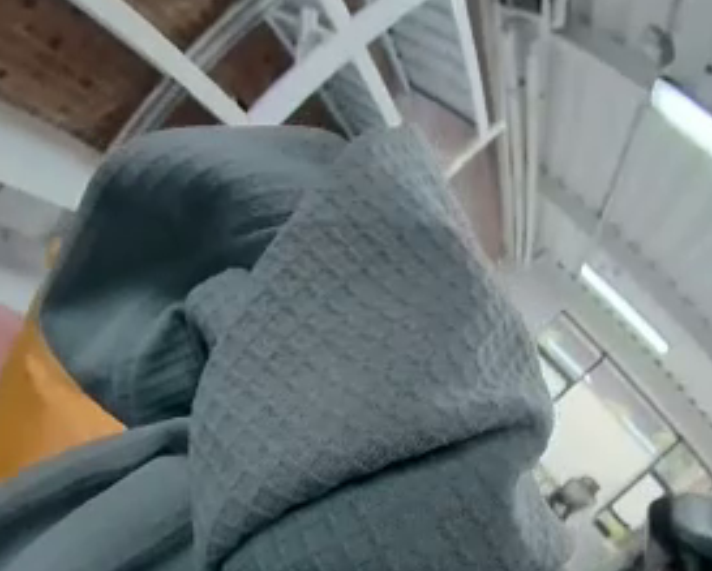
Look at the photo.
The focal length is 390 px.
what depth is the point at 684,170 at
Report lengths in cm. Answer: 235.1 cm.
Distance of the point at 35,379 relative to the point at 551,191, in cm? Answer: 448.6 cm.
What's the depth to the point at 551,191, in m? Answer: 4.012 m.
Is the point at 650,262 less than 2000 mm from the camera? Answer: No.
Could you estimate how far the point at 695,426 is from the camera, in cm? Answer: 416.3 cm.
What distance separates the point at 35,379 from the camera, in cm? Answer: 31.6 cm.
